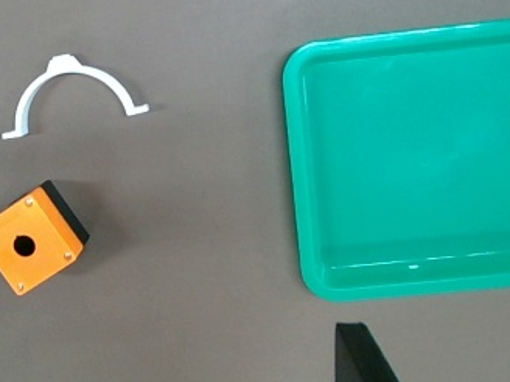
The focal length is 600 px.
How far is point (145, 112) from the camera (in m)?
0.617
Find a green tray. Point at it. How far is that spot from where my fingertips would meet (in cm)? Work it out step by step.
Where the fingertips would meet: pixel (158, 336), depth ≈ 16.4 cm
Green tray: pixel (465, 154), depth ≈ 60.7 cm
Ahead = object depth − fingertip depth = 60.7 − 16.4 = 44.3 cm
Right of the fingertips ≈ 28.2 cm
Down from the fingertips ≈ -2.2 cm
Straight-line distance = √(ahead² + right² + down²) = √(44.3² + 28.2² + (-2.2)²) = 52.6 cm
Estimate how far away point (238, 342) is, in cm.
64.7
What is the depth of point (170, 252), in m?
0.636
